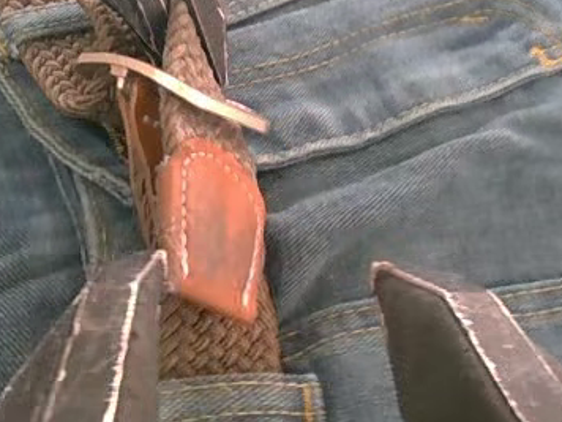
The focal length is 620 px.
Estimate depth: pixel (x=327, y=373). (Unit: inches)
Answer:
5.8 in
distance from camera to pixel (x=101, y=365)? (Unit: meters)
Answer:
0.065 m
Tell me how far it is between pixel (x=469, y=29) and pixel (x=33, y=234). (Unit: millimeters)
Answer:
154 mm
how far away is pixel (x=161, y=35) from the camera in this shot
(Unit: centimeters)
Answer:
16.4 cm
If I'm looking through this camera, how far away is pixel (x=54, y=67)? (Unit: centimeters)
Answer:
17.4 cm
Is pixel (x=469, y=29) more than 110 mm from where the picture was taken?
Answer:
yes
